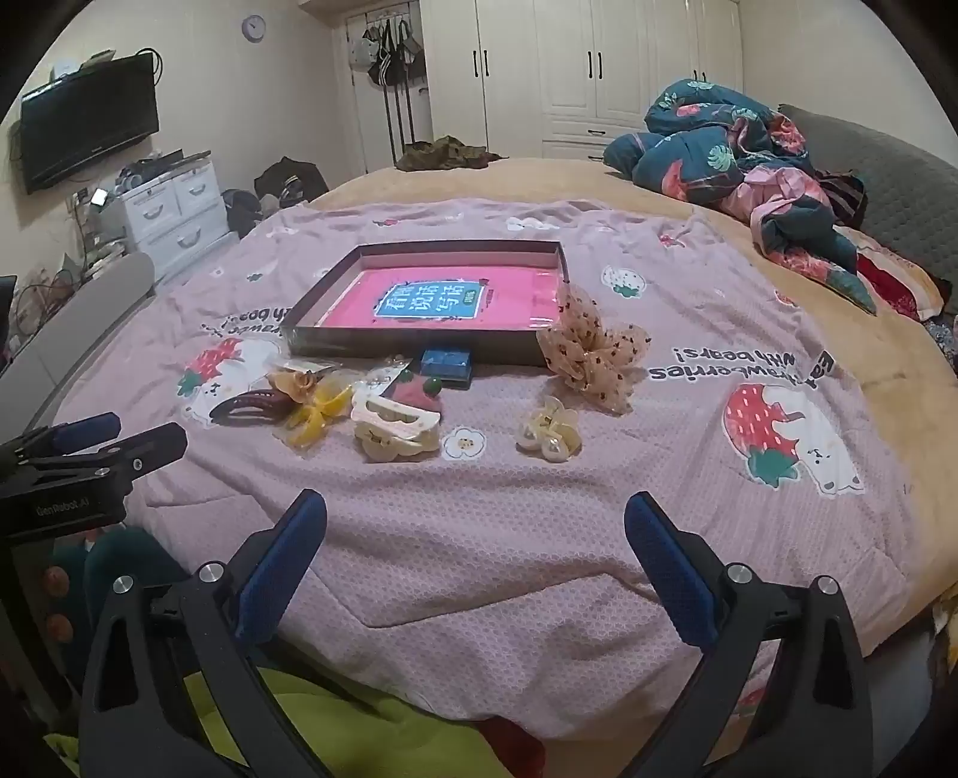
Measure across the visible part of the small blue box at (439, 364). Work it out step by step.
True span ≈ 4.4 cm
Edges: (421, 363), (470, 368)
Apparent span = √((470 − 421)² + (368 − 363)²) = 49 px
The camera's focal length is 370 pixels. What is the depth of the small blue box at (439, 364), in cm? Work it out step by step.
Depth = focal length × true span ÷ apparent span = 370 × 4.4 ÷ 49 = 33.2 cm
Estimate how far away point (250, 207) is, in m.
1.515
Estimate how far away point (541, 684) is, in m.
0.149
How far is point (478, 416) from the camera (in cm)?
29.4
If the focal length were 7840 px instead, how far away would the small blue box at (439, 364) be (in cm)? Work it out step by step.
Depth = focal length × true span ÷ apparent span = 7840 × 4.4 ÷ 49 = 704.0 cm
